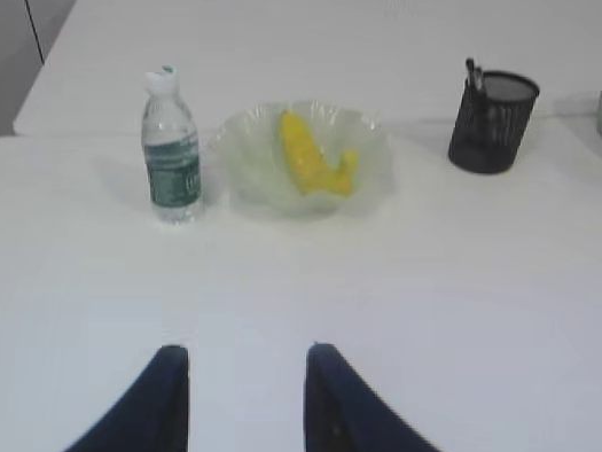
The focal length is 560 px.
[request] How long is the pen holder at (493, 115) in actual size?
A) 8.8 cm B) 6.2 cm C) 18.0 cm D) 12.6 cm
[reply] D) 12.6 cm
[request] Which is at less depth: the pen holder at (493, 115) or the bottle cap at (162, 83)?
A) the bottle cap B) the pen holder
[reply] A) the bottle cap
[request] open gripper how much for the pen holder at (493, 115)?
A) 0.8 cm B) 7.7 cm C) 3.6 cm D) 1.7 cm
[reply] B) 7.7 cm
